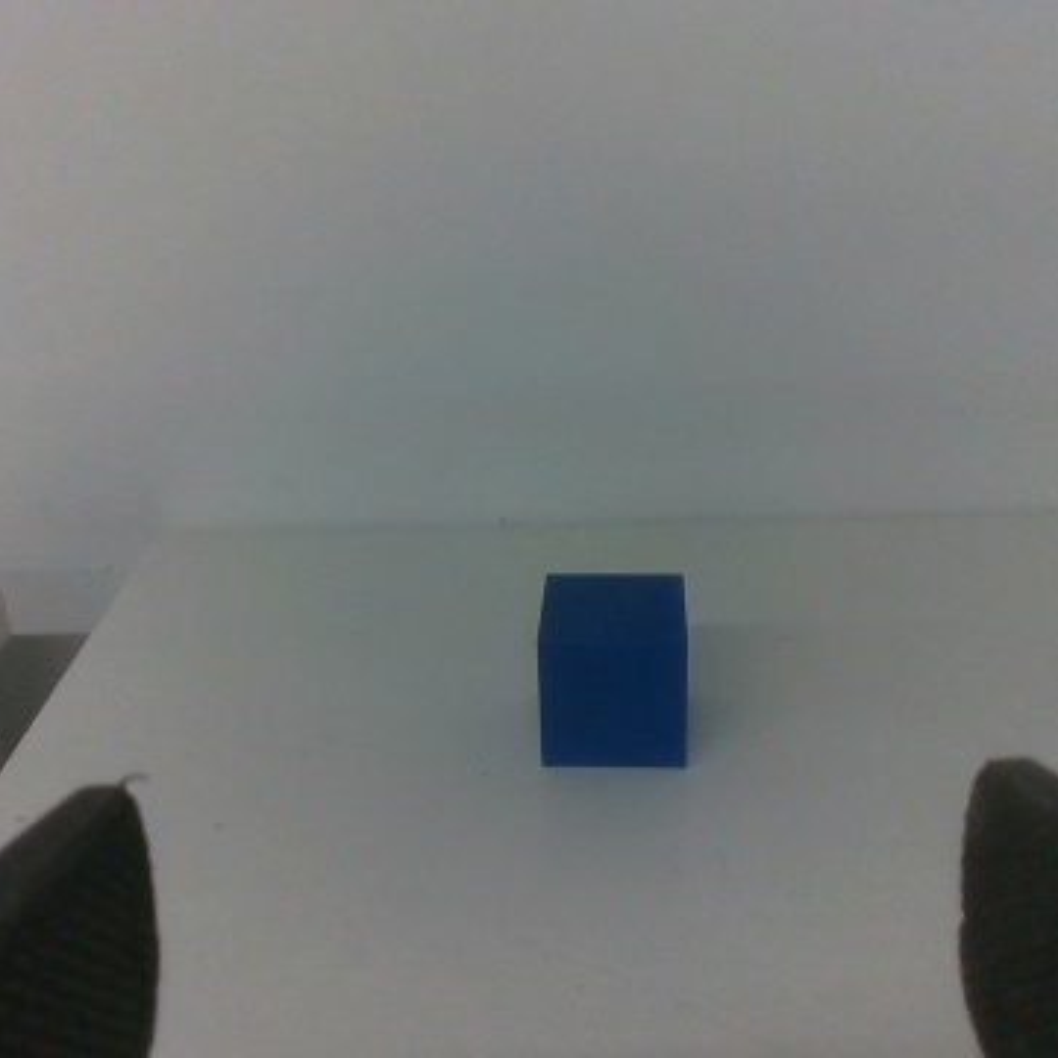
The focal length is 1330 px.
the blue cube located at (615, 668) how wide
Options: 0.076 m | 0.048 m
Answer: 0.048 m
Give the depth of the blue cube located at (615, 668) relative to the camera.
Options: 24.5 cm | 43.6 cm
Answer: 43.6 cm
